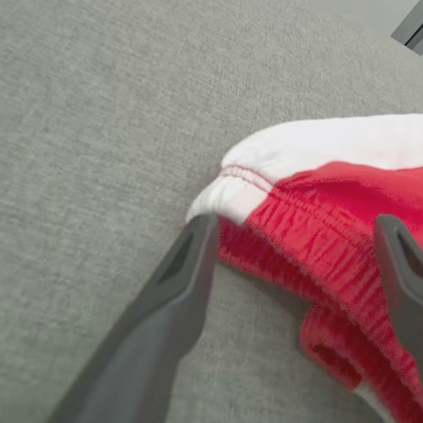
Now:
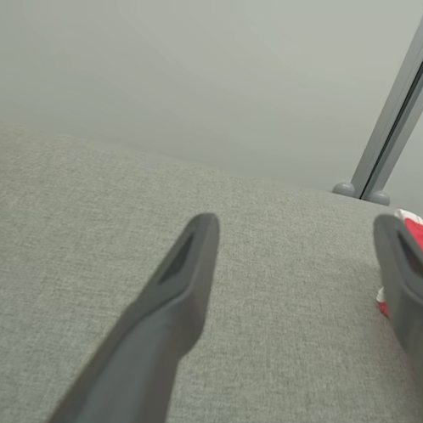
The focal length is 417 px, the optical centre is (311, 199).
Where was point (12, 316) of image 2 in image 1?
out of view
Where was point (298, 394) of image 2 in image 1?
hidden
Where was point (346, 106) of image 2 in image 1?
out of view
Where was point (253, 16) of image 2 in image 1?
out of view
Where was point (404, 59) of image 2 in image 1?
out of view
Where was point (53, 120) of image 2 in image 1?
out of view
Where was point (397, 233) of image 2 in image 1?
on the gripper
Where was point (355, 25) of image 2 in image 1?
out of view
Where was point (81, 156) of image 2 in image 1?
out of view
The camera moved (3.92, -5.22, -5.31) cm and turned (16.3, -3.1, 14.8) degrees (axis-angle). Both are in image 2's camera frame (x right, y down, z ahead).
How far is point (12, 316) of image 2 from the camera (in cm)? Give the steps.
Same point in image 1: out of view, so can't triangulate
Depth by eye: about 19.8 cm
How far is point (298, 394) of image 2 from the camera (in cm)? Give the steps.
Same point in image 1: hidden, so can't triangulate
Depth by eye: about 21.0 cm
